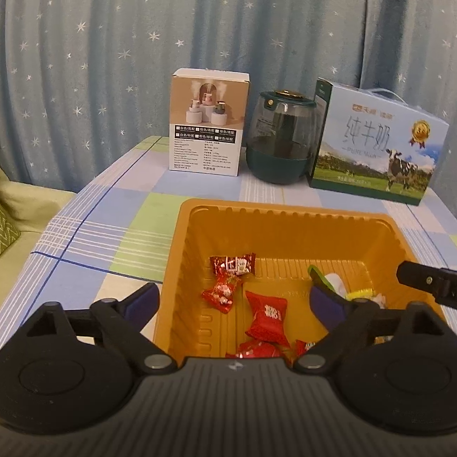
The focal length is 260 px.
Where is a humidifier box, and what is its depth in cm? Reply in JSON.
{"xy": [207, 100], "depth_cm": 41.6}
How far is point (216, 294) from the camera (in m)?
0.26
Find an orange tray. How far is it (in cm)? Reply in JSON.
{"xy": [364, 248], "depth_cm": 32.5}
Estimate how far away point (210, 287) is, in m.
0.29
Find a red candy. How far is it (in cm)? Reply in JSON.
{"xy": [219, 297], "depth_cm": 26.4}
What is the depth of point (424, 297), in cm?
21.9
